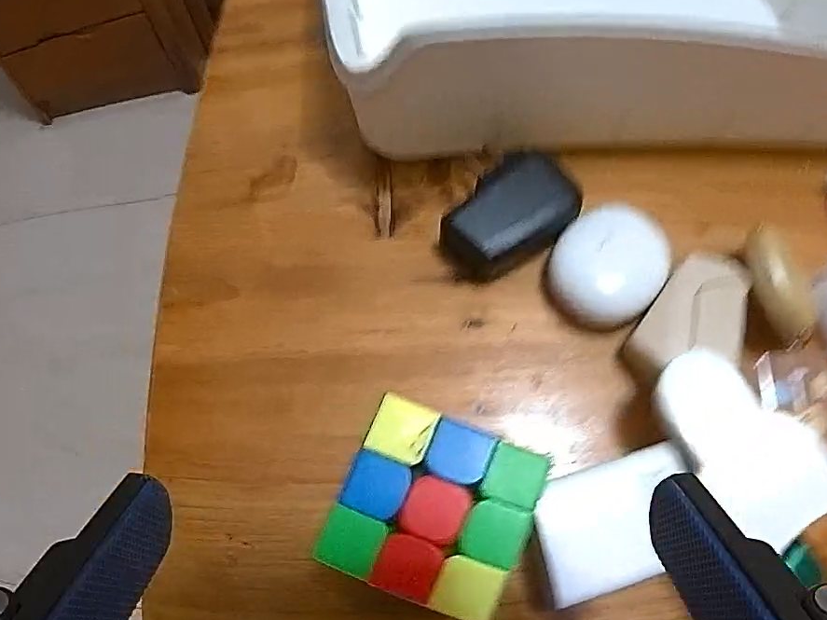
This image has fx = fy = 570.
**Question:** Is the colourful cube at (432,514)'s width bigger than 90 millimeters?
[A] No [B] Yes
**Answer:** A

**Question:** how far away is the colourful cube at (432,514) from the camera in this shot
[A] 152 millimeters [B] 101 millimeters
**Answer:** A

